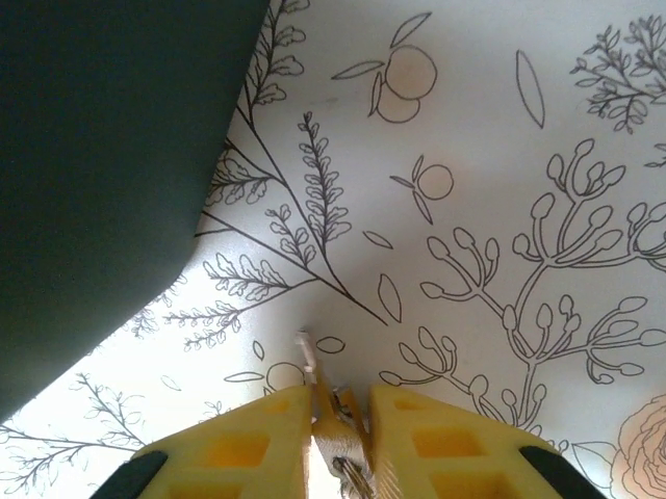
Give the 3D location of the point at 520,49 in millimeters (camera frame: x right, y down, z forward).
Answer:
(33, -35, 71)

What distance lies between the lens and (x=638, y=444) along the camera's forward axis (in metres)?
0.094

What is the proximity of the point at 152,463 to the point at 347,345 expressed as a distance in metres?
0.044

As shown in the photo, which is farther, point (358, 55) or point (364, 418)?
point (364, 418)

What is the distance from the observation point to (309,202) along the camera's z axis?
0.081 m

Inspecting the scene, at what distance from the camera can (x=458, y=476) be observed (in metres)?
0.058

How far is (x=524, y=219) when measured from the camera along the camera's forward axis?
8.0 cm

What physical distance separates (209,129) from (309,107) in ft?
0.061

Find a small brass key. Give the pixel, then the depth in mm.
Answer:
[335,421], 91 mm

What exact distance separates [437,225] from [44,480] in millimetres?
122

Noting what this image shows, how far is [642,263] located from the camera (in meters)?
0.081

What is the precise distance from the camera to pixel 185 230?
0.080m

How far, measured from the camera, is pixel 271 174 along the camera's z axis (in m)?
0.080

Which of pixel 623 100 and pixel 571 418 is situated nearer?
pixel 623 100

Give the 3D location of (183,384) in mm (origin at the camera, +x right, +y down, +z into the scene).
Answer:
(-36, 32, 96)

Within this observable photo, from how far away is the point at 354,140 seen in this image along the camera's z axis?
7.7 centimetres

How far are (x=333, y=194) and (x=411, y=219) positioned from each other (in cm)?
1.6
